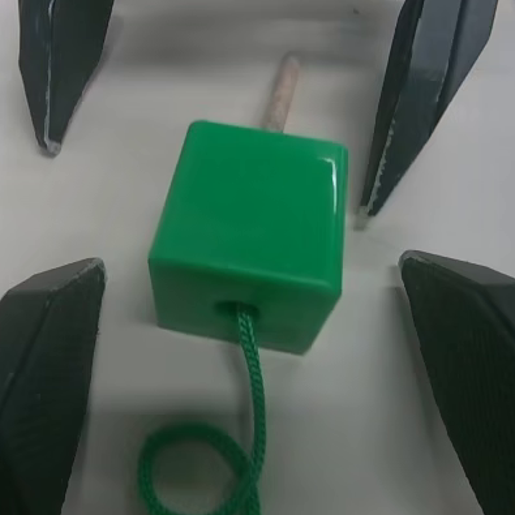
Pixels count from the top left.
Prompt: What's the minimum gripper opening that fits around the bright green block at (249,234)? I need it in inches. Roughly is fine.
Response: 1

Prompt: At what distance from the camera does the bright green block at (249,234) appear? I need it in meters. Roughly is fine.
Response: 0.08

